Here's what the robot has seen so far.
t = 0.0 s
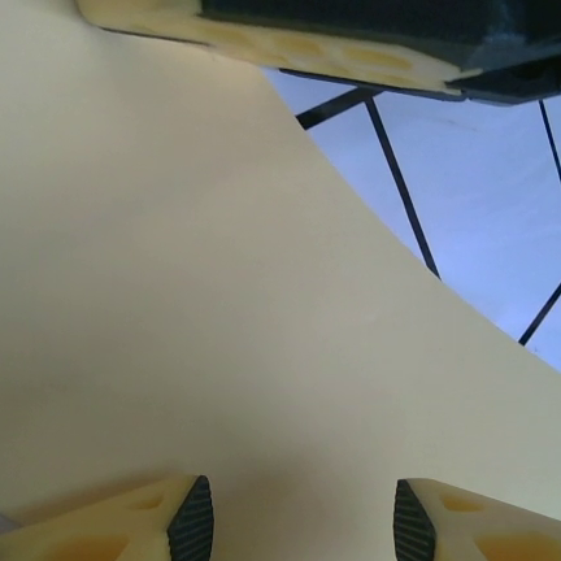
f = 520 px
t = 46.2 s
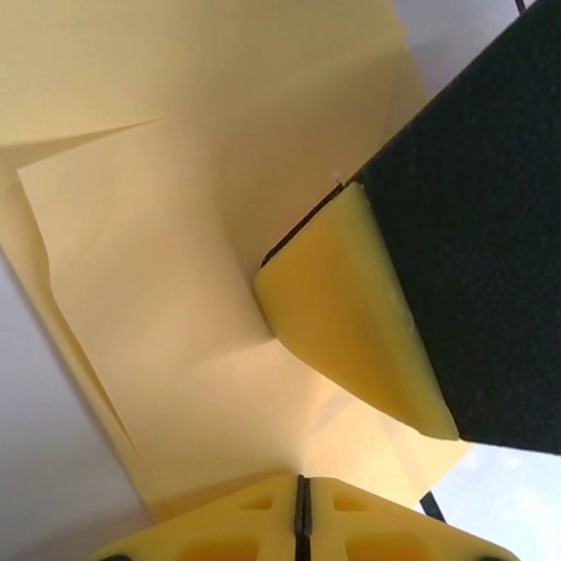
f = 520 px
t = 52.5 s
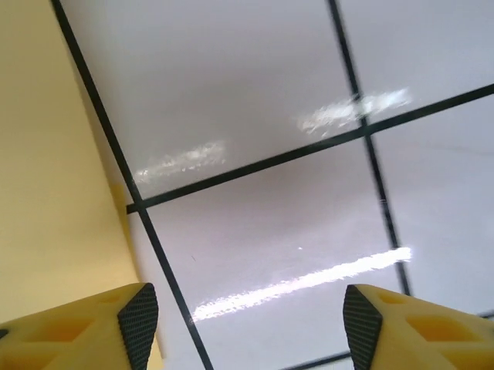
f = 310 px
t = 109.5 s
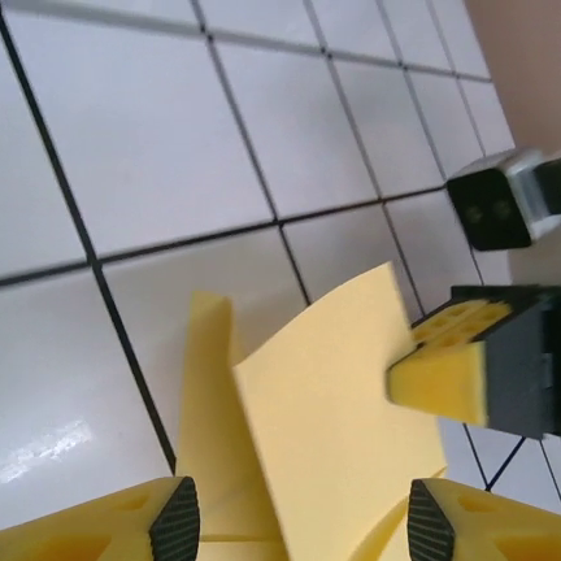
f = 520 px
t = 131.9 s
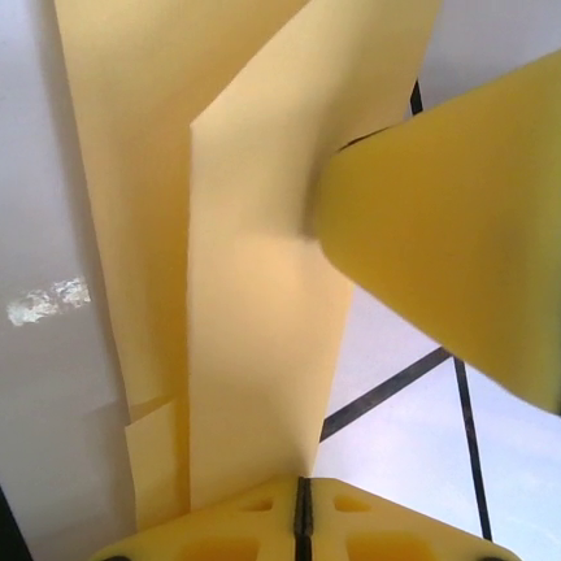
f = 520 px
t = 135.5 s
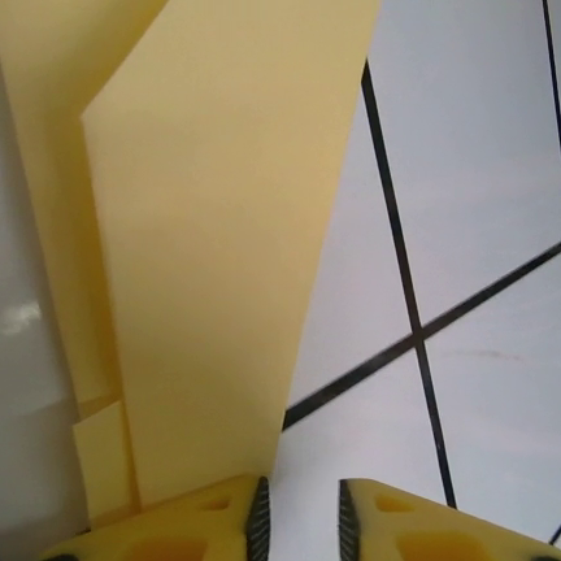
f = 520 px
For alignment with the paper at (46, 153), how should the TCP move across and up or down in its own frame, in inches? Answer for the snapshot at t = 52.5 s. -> Left: 3.4 inches / up: 1.1 inches
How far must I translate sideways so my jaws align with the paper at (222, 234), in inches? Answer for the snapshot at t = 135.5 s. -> Left: 0.5 inches
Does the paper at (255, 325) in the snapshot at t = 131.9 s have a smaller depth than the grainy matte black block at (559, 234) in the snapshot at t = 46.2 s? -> No
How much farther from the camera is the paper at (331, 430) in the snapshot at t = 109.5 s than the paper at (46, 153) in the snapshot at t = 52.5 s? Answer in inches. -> 2.3 inches
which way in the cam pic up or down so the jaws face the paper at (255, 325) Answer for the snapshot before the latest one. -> Up
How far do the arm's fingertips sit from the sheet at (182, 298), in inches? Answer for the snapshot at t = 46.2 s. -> Roughly 1.7 inches
